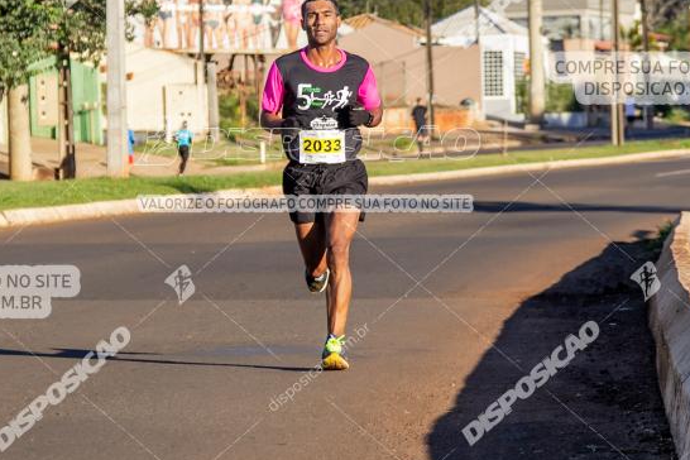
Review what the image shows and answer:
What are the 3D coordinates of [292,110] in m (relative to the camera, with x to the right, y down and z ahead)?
(-0.29, -0.65, 8.77)

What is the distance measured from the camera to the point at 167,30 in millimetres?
52129

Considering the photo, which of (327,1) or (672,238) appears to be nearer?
(327,1)

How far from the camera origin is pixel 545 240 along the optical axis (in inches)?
695

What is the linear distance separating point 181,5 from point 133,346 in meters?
43.1

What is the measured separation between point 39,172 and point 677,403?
30336 millimetres

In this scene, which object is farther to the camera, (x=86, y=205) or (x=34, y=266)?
(x=86, y=205)

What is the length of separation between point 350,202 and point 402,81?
201ft

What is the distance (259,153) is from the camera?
43.0 metres

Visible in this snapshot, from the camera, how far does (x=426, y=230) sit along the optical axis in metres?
19.3

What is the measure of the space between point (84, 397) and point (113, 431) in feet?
3.12

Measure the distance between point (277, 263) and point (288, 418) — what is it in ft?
26.0

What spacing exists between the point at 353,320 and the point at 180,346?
1656 millimetres

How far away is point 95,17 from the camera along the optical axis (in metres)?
33.0

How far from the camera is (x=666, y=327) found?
8.76m

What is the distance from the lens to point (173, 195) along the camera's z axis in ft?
84.7

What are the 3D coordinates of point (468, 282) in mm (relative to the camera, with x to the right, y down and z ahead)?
(1059, 451, 13847)

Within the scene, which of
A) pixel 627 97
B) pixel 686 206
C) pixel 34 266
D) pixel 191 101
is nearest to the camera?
pixel 34 266

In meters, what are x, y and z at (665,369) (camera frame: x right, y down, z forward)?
(1.60, 0.70, 8.07)

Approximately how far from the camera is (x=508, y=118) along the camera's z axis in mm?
70988

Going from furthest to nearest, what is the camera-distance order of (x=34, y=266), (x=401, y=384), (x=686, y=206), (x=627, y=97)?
(x=627, y=97), (x=686, y=206), (x=34, y=266), (x=401, y=384)

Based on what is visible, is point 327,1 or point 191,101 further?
point 191,101

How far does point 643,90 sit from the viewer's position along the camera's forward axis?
2503 inches
